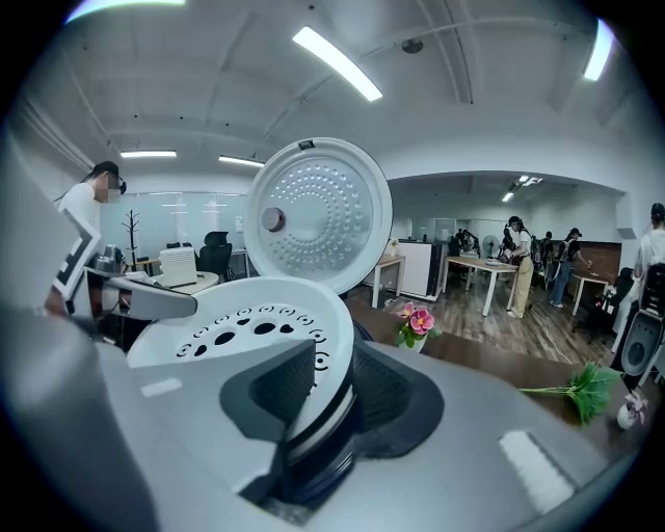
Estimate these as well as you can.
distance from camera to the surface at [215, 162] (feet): 11.3
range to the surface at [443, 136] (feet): 5.8
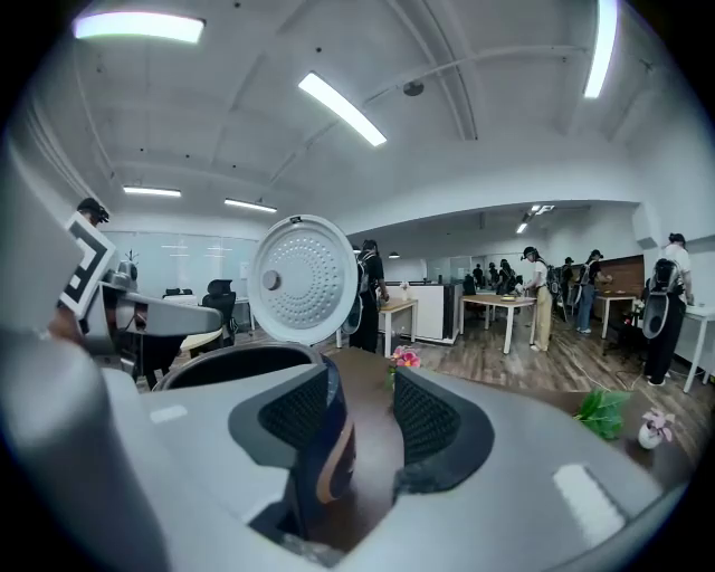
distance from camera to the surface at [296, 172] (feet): 11.1
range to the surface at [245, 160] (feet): 8.9
